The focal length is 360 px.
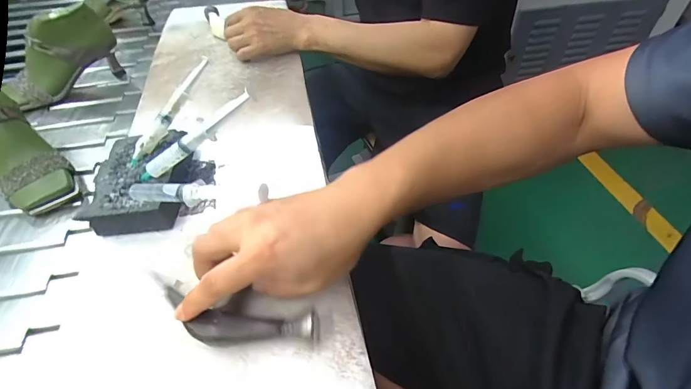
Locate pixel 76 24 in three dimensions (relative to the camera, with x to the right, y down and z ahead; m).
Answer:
(-0.447, -0.282, 0.603)

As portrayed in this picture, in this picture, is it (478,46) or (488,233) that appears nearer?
(478,46)

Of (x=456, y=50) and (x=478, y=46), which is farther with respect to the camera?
(x=478, y=46)

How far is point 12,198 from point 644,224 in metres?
1.691

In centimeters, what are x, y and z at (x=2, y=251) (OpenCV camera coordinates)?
(-41.4, 6.8, 43.8)

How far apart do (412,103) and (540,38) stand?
737 mm

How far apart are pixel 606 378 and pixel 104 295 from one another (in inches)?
19.26

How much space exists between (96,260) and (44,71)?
458 mm

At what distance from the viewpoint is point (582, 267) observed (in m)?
1.337

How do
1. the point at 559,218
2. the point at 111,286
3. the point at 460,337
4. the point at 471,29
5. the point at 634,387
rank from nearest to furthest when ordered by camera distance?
the point at 634,387
the point at 111,286
the point at 460,337
the point at 471,29
the point at 559,218

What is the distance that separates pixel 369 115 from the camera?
896 mm

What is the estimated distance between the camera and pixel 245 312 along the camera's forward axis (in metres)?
0.299

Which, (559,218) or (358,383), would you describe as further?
(559,218)

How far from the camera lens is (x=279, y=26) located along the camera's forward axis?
60.5 cm

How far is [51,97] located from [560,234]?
1513 millimetres

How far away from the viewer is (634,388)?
12.26 inches

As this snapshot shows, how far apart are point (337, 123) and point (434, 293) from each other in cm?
53.4

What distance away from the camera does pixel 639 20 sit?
50.53 inches

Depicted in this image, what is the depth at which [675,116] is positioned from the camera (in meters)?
0.256

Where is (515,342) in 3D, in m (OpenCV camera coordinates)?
(0.213, 0.185, 0.454)

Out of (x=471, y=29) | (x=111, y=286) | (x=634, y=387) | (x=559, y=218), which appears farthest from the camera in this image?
(x=559, y=218)

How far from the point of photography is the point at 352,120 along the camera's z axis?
0.914m

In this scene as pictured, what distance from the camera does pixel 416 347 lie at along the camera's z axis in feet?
1.598
